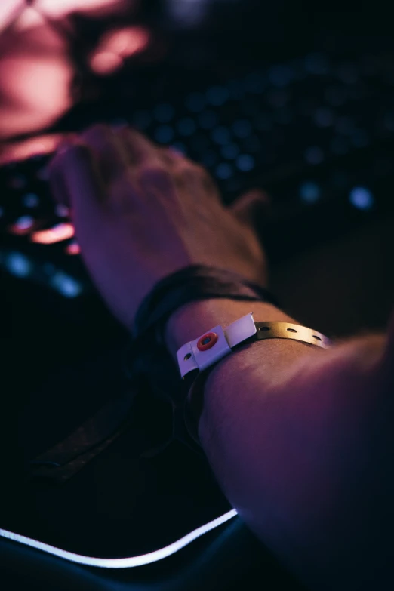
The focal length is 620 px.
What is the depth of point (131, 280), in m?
0.365
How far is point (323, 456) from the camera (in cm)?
22.2
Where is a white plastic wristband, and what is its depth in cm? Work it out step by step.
Pixel: (238, 335)
Endpoints: (176, 353), (326, 337)
Apparent size = √((326 - 176)² + (353 - 337)²) = 151 px
Actual size ≈ 7.0 cm
Depth = focal length × actual size / apparent size = 620 × 7.0 / 151 = 28.7 cm
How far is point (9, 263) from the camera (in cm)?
38.0
